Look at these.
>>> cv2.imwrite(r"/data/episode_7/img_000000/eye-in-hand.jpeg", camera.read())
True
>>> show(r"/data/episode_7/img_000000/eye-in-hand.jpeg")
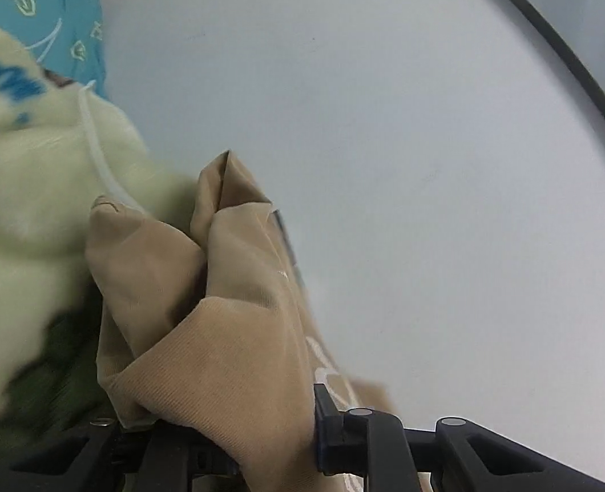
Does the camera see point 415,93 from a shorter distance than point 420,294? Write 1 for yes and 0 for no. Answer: 0
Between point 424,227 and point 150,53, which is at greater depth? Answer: point 150,53
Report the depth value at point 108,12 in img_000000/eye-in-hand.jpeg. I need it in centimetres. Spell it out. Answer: eighty-two centimetres
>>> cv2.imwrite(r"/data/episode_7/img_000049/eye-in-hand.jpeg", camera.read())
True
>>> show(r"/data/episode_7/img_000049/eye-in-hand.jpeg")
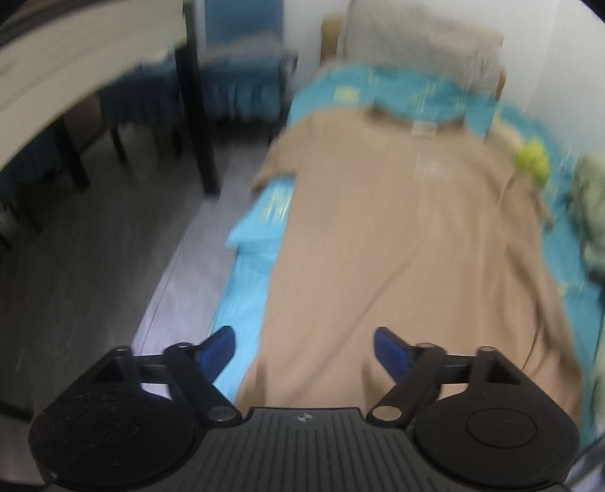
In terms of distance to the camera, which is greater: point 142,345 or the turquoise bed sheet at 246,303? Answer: point 142,345
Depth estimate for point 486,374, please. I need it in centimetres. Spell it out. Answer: seven centimetres
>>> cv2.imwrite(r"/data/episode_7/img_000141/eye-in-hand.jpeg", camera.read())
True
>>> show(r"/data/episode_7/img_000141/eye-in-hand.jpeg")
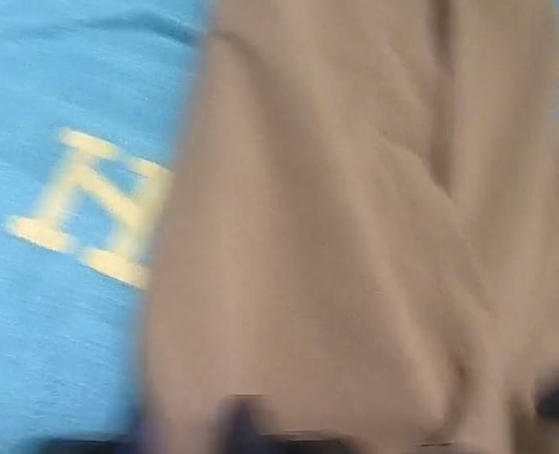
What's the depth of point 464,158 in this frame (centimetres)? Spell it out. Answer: twenty-five centimetres
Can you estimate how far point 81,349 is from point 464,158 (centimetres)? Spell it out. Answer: seventeen centimetres
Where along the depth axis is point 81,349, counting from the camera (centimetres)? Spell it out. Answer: sixteen centimetres
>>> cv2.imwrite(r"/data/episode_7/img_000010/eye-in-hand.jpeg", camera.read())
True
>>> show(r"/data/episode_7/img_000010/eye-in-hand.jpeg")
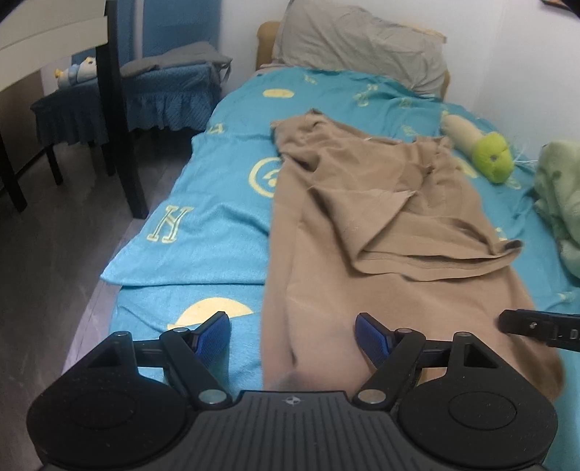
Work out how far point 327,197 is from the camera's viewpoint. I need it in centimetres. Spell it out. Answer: twenty-one centimetres
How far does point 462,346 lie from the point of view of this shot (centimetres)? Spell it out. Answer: seven centimetres
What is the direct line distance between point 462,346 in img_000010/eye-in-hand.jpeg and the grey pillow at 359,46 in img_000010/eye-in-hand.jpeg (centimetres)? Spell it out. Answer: one hundred three centimetres
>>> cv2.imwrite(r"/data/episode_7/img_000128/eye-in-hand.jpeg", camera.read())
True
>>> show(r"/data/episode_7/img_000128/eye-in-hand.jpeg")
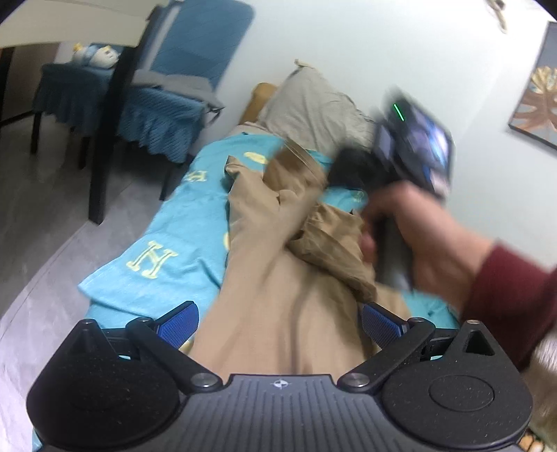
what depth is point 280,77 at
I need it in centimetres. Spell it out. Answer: one hundred three centimetres
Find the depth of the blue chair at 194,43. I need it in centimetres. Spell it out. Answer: eighty-eight centimetres
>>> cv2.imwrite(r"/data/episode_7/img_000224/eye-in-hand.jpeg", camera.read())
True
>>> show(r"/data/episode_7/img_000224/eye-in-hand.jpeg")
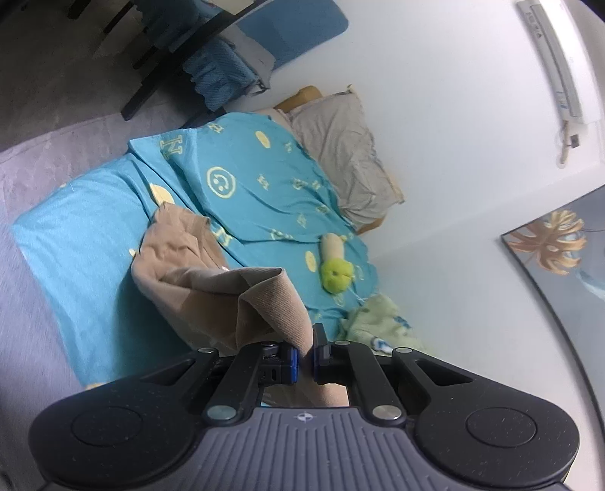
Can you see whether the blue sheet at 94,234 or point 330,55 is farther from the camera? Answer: point 330,55
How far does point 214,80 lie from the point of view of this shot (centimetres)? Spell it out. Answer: ninety-four centimetres
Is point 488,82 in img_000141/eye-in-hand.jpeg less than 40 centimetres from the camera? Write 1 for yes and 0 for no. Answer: 1
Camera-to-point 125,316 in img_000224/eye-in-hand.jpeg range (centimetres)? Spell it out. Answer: twenty-eight centimetres
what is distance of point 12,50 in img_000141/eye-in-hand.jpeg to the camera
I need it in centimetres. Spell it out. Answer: twenty centimetres
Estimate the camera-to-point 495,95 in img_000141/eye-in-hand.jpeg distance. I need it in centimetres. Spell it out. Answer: twenty-eight centimetres
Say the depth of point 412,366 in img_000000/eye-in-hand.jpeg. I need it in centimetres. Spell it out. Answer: forty-three centimetres
